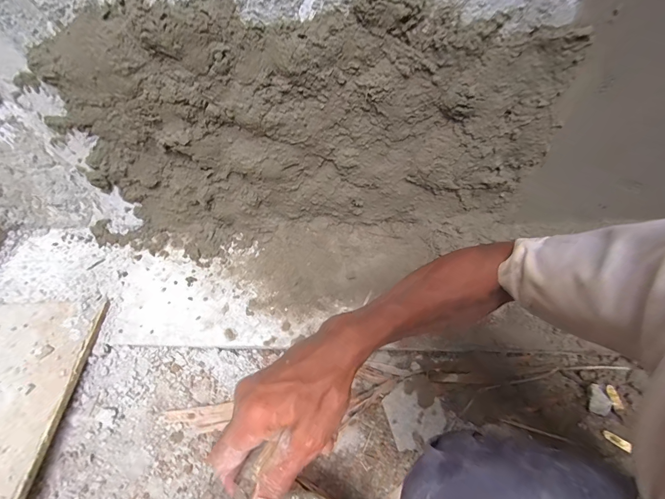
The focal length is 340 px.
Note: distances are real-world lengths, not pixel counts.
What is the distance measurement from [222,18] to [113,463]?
30.92 inches

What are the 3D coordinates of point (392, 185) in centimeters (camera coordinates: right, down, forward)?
(12.9, -13.8, 72.3)

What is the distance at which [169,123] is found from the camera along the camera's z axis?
0.613 meters

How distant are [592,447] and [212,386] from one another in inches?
28.30

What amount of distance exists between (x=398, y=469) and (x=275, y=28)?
762 millimetres

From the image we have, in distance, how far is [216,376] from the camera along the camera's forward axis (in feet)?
2.313

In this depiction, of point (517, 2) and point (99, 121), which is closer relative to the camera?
point (517, 2)

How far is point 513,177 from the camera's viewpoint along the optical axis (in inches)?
27.75

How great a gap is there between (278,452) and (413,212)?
63.1 centimetres

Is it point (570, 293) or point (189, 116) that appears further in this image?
point (189, 116)

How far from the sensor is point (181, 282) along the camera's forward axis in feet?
2.596

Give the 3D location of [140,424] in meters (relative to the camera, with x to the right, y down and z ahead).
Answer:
(-0.378, 0.345, 0.665)

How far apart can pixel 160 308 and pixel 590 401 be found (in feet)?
2.943

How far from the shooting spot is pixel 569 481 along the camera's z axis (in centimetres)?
27.2

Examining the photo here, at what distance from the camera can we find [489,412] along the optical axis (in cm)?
63.9

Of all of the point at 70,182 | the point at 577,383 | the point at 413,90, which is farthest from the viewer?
the point at 70,182

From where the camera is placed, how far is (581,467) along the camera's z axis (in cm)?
30.1

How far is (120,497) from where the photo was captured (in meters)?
0.601

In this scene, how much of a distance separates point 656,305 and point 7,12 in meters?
0.837

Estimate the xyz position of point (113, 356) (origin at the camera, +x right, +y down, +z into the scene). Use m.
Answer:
(-0.473, 0.230, 0.728)

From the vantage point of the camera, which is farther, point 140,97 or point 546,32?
point 140,97

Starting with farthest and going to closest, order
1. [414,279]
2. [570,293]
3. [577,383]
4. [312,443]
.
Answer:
[577,383]
[414,279]
[570,293]
[312,443]

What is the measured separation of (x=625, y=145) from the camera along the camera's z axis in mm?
648
